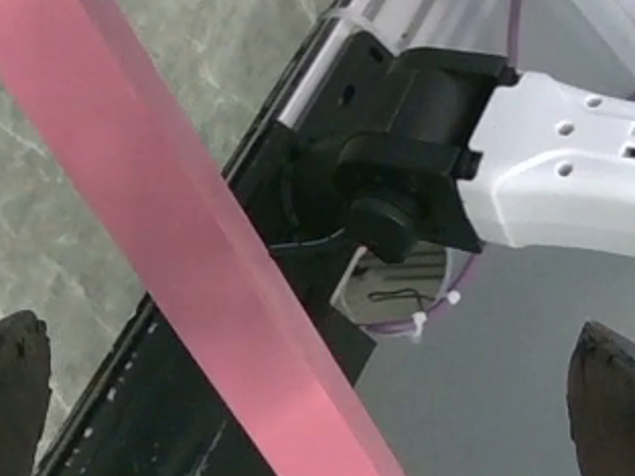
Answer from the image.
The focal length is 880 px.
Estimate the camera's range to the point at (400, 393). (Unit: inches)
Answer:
20.8 inches
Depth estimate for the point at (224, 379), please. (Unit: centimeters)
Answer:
19.0 centimeters
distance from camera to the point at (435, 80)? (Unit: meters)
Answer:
0.385 meters
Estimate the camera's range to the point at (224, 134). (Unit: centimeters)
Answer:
47.6 centimeters
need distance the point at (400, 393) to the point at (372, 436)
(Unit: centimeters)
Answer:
32.9 centimeters
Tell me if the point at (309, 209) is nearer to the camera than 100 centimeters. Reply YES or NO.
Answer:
YES
